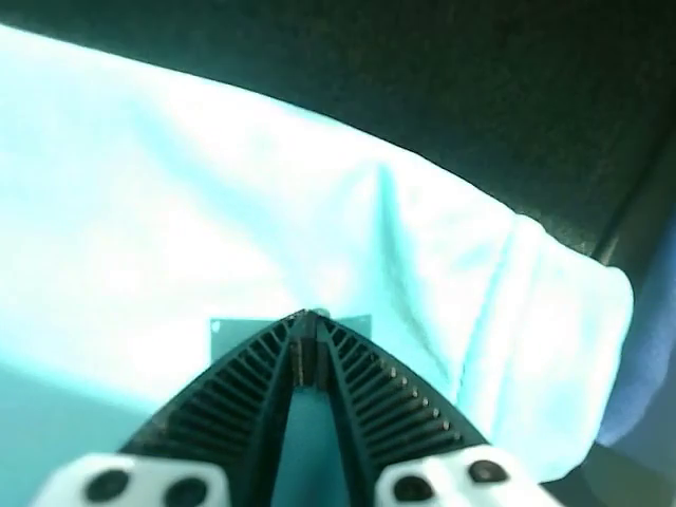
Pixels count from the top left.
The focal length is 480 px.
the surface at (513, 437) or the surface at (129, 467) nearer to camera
the surface at (129, 467)
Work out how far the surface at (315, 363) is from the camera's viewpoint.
~4.7 in
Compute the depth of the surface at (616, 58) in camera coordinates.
~5.0 in
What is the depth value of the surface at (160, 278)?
~4.9 in
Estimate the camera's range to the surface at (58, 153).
~4.7 in
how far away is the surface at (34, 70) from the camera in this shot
~4.7 in
